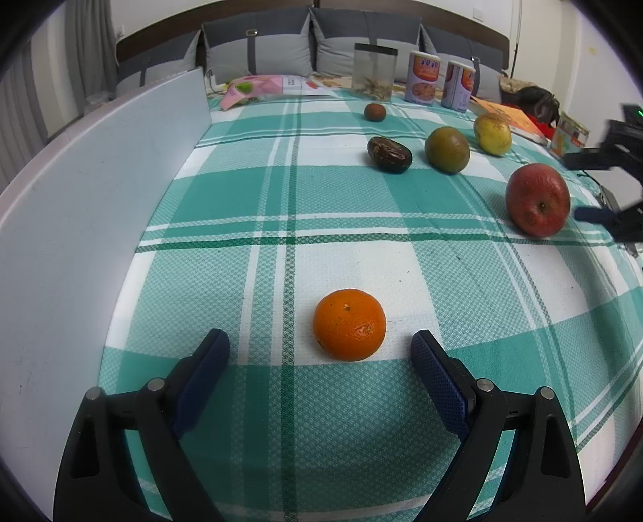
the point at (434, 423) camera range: 8.8 centimeters.
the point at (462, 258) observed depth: 14.7 centimeters.
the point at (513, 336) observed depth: 11.0 centimeters.
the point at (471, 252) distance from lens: 15.1 centimeters.
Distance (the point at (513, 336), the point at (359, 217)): 13.1 centimeters.
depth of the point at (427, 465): 7.5 centimeters.
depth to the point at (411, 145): 25.4 centimeters.
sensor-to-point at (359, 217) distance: 17.1 centimeters.
